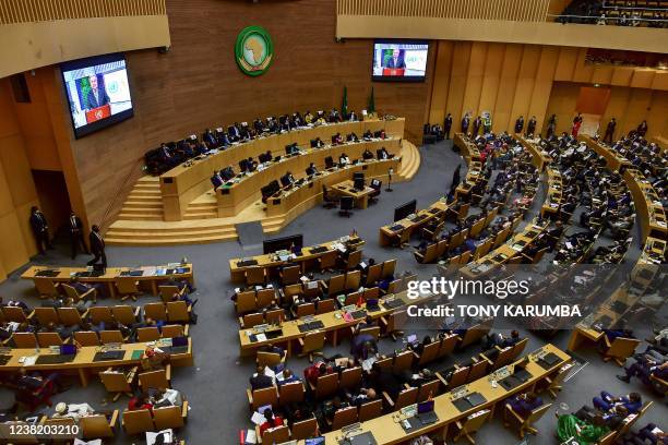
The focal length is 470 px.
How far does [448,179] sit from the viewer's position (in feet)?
64.3

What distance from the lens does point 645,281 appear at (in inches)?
441

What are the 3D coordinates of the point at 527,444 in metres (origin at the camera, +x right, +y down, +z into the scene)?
(3.11, 3.57, 7.48)

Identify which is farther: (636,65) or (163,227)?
(636,65)

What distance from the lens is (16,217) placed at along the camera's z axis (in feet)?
39.8

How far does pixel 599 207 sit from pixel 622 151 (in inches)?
320

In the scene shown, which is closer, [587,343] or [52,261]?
[587,343]

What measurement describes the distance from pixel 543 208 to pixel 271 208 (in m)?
8.92

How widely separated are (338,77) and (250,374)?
632 inches

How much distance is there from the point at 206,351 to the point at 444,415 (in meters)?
4.82

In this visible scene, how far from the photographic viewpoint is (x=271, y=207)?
14750 mm

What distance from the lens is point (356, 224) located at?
15.3 metres

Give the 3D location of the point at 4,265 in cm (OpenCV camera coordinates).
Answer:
(-837, 110, 1184)

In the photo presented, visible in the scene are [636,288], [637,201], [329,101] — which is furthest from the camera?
[329,101]

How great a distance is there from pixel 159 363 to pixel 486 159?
16.9 meters

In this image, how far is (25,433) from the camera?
6.96m

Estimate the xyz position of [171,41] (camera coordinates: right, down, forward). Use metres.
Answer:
(-5.46, -6.09, 15.70)

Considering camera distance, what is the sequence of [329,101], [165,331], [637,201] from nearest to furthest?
[165,331] < [637,201] < [329,101]

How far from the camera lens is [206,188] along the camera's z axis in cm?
1551

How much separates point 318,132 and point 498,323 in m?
11.7

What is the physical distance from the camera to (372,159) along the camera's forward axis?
18.8 meters

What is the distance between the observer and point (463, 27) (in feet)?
71.3

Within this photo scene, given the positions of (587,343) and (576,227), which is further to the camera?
(576,227)
